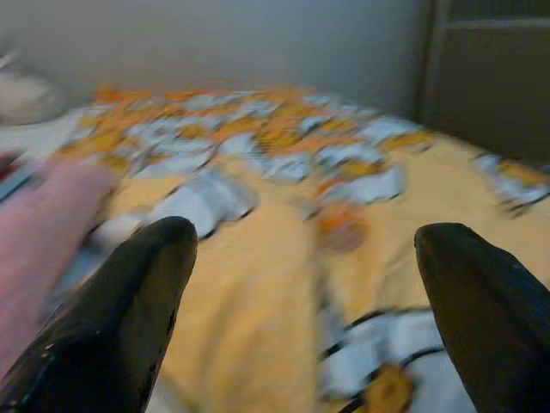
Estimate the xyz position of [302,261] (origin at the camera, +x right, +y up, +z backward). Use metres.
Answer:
(0.025, -0.053, -0.351)

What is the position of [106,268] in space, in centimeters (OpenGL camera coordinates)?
(-3.4, -1.2, -7.0)

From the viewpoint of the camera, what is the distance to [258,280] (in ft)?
1.095

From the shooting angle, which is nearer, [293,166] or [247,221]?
[247,221]

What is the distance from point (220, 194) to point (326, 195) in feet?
0.489

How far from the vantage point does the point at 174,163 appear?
714 mm

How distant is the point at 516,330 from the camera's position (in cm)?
6.2

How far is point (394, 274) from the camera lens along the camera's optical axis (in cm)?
38.7

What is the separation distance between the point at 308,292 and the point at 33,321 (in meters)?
0.238

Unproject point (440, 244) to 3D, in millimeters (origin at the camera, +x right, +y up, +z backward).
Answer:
(42, -9, -90)

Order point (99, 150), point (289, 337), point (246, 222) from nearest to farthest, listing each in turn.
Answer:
1. point (289, 337)
2. point (246, 222)
3. point (99, 150)

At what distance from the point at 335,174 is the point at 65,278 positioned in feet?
1.377

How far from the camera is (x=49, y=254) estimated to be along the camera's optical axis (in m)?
0.347

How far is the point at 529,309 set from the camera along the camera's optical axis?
0.062m

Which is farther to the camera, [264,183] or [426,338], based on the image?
[264,183]

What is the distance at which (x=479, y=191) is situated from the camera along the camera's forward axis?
1.802 feet

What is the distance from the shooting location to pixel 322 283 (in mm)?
368

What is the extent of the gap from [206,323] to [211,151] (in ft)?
1.659

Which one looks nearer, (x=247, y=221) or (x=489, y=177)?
(x=247, y=221)

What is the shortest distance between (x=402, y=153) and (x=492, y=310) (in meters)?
0.658

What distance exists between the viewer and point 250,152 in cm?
73.9

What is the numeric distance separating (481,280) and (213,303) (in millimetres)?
282

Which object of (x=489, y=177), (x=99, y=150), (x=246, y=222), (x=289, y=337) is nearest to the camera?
(x=289, y=337)
